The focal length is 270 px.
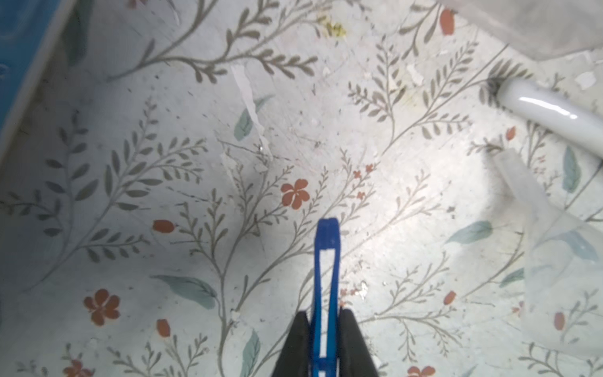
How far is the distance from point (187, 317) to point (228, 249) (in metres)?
0.04

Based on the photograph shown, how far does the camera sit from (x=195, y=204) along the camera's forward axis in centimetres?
13.0

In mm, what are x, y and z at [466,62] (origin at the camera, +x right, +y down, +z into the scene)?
(79, -56, 118)

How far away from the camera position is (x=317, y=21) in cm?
11.4

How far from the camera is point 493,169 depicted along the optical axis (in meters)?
0.13

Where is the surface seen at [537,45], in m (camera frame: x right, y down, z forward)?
(0.107, -0.061, 0.109)

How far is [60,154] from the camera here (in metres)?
0.12

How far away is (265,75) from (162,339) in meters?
0.13

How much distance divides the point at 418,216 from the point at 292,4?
0.11m

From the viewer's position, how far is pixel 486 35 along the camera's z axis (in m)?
0.12

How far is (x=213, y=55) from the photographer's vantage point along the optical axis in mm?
116

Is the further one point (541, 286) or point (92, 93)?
point (541, 286)

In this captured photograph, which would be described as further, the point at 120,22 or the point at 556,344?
the point at 556,344

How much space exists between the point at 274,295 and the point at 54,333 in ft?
0.34

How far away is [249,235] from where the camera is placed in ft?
0.44

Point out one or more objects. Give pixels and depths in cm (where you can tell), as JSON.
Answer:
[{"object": "dark blue tweezers", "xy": [325, 259]}, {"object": "white pestle", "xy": [585, 132], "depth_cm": 11.3}, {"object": "floral mat", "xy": [147, 140], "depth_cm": 12.3}]

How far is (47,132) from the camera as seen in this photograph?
122mm
